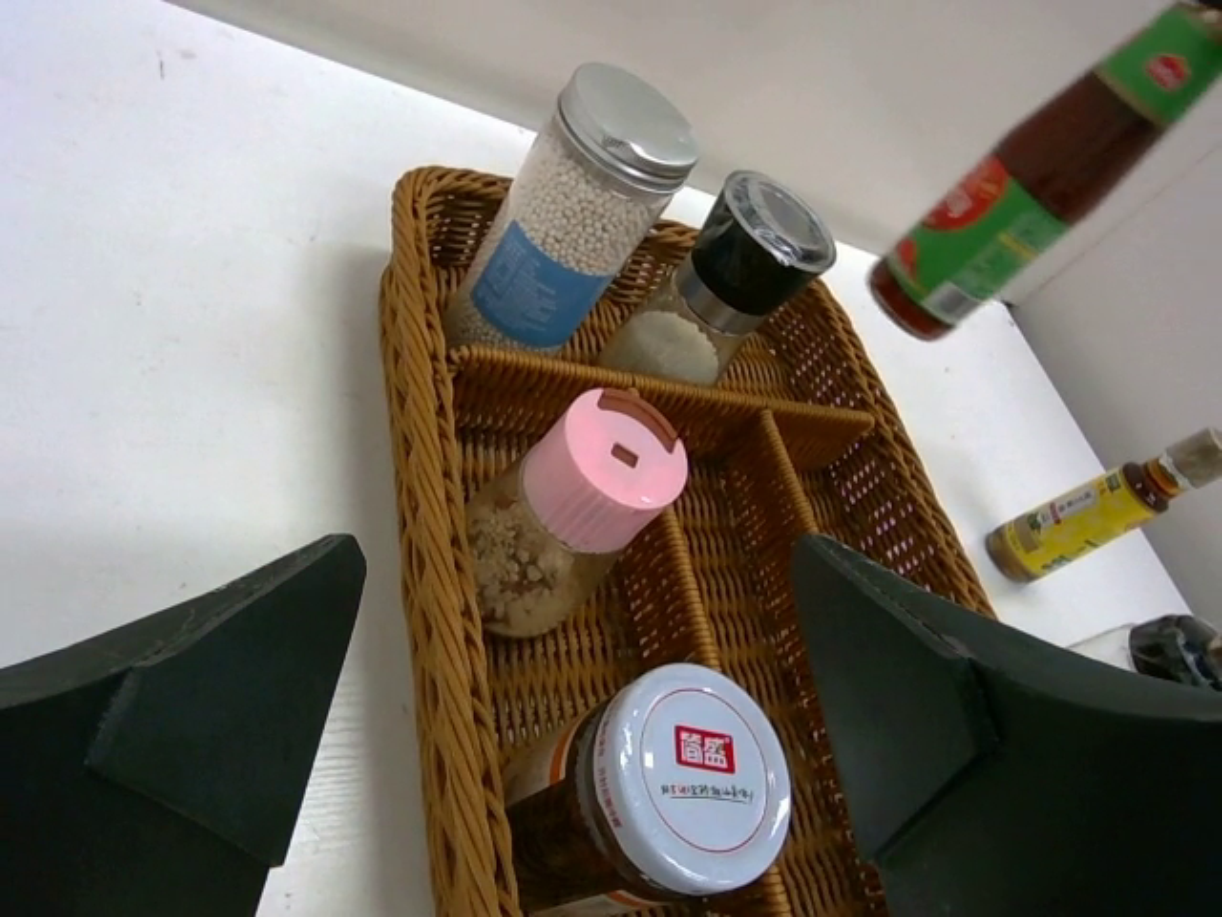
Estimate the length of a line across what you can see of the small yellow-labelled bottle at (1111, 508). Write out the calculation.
Physical span: about 3.8 cm
Endpoints: (1096, 478), (1123, 533)
Span in the image = sqrt((1123 - 1096)^2 + (533 - 478)^2) = 61 px
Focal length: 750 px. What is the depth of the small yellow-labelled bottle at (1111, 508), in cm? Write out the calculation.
Depth = focal length * physical span / span in the image = 750 * 3.8 / 61 = 46.7 cm
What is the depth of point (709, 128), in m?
0.602
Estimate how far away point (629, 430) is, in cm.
25.0
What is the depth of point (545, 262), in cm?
31.1
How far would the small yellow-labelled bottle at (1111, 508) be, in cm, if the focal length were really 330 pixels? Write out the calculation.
Depth = focal length * physical span / span in the image = 330 * 3.8 / 61 = 20.6 cm
